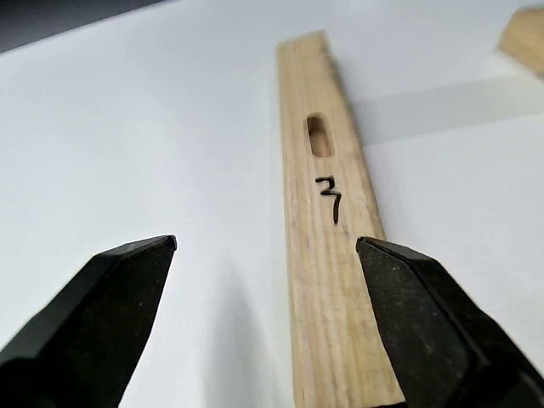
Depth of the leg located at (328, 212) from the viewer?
Approximately 0.123 meters
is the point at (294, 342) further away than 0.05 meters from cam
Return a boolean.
True
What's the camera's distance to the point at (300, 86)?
Approximately 0.163 meters
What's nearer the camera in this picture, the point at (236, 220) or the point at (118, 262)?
The point at (118, 262)
